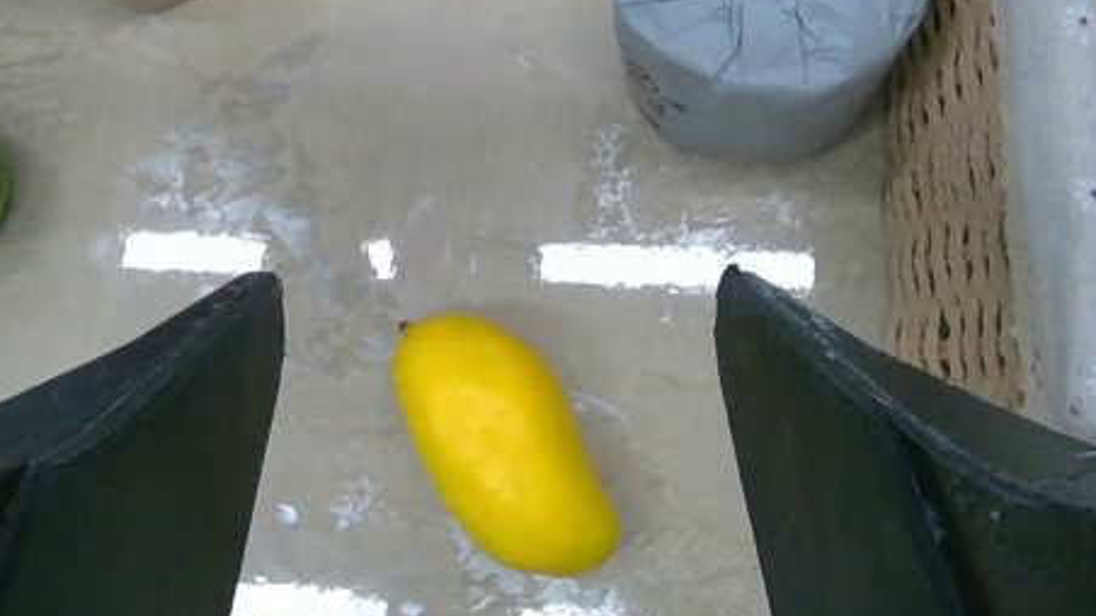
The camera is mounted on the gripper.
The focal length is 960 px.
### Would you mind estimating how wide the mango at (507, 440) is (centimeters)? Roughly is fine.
6

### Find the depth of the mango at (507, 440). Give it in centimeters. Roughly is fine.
37

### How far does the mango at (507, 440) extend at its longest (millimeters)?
115

